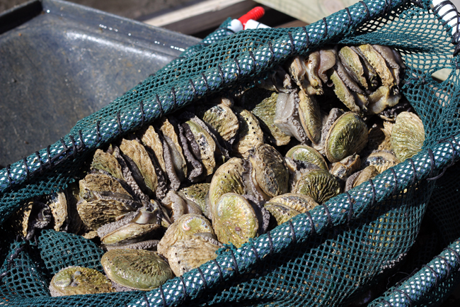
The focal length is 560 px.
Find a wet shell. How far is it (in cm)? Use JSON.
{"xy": [136, 269], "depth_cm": 83.6}
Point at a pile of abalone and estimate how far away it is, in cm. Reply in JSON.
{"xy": [231, 166], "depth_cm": 96.5}
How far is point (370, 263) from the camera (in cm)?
88.3
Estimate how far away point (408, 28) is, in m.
1.01
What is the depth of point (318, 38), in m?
0.94
